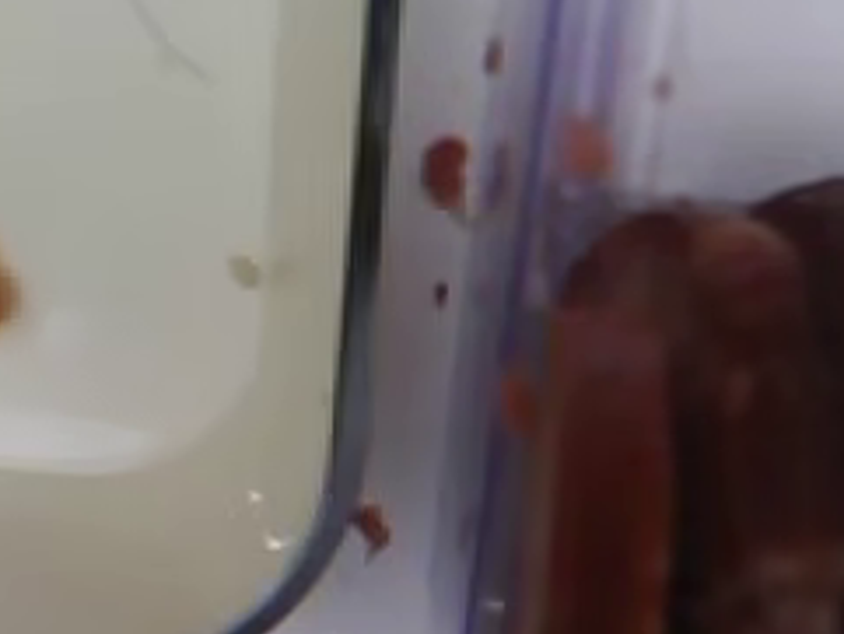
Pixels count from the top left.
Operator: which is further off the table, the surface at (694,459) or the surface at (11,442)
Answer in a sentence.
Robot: It's the surface at (694,459).
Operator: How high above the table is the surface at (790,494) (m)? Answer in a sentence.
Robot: It's 0.053 meters up.
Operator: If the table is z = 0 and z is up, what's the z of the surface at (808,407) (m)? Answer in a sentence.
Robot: Its height is 0.049 meters.
